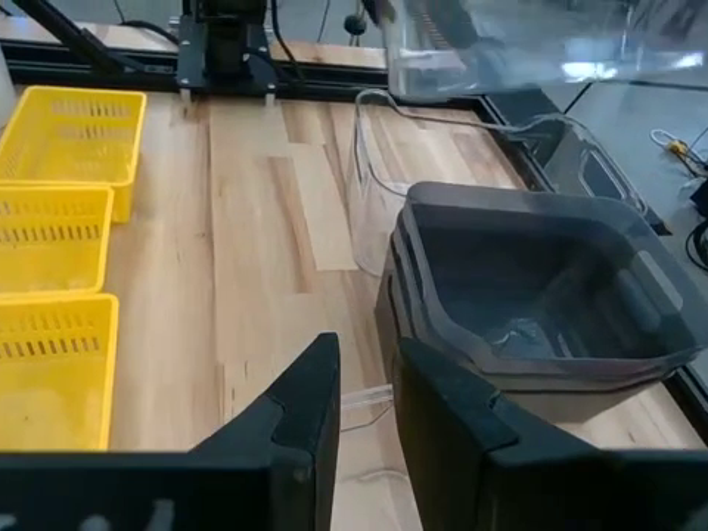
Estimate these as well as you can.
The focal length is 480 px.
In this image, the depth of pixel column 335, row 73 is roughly 69.3 cm.
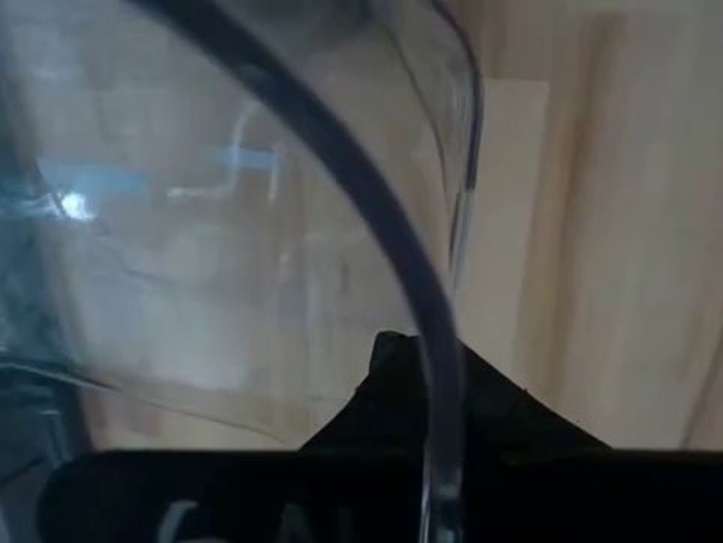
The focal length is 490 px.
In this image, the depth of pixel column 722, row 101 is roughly 18.6 cm.
